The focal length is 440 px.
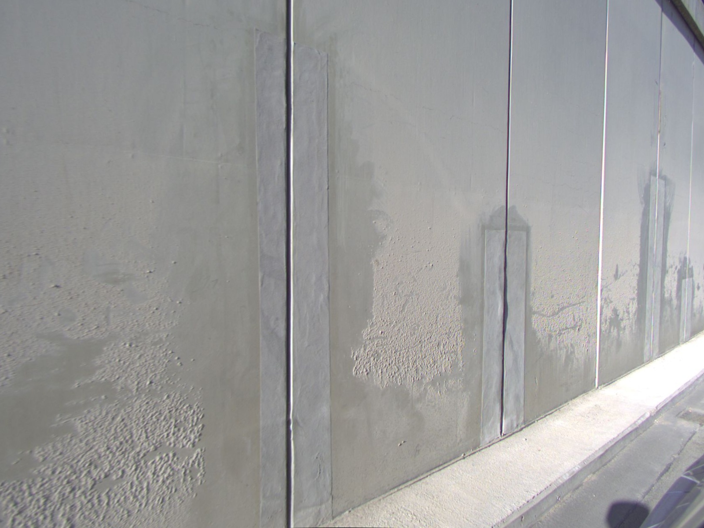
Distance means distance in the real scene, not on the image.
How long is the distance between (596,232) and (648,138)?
1920 mm

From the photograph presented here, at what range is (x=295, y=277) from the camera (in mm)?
2079

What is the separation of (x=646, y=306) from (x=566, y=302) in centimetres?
237

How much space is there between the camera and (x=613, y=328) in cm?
499

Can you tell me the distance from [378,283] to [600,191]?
11.2 feet

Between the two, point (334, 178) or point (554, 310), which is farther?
point (554, 310)

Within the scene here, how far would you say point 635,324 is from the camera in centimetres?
554

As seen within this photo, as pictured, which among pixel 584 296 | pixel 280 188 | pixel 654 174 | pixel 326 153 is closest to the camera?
pixel 280 188

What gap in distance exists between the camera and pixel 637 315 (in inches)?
217

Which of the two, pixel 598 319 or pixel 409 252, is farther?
pixel 598 319

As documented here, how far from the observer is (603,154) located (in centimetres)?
465

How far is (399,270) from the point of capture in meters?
2.60

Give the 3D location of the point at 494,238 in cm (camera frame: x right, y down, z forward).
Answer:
(106, -18, 327)

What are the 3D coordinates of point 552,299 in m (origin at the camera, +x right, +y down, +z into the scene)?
(1.81, 0.31, 3.97)

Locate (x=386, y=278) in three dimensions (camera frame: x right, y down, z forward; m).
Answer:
(0.20, 0.08, 2.53)

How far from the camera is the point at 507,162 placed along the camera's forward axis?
10.9 ft

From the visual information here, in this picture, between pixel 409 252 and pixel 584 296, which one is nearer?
pixel 409 252

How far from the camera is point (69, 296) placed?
1.47 meters

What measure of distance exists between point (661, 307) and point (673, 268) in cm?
85

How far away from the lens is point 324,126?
212cm

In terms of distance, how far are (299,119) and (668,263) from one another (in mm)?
6590

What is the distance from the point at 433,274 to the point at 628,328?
380 cm

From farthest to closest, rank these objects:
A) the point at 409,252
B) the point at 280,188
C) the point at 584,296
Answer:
the point at 584,296 → the point at 409,252 → the point at 280,188
